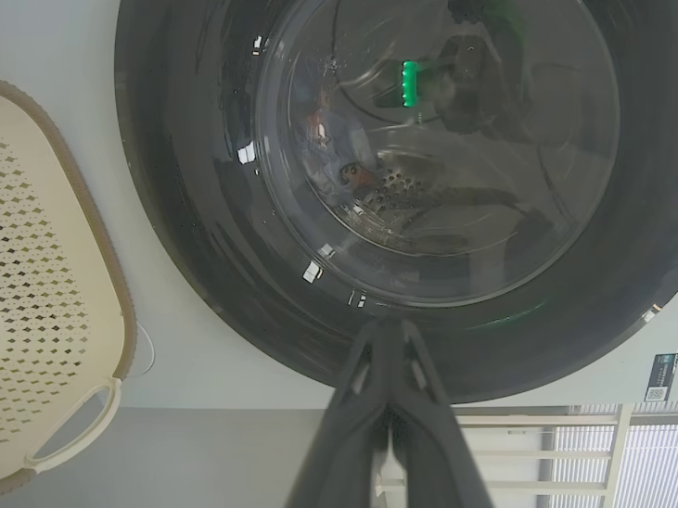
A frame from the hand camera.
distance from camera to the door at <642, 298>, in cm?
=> around 34.9 centimeters
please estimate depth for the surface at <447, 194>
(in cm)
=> around 39.8 centimeters
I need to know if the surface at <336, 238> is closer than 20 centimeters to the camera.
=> no
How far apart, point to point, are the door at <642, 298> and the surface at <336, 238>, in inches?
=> around 11.1 inches
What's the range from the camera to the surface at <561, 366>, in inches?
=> around 15.3 inches
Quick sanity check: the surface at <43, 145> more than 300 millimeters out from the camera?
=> yes
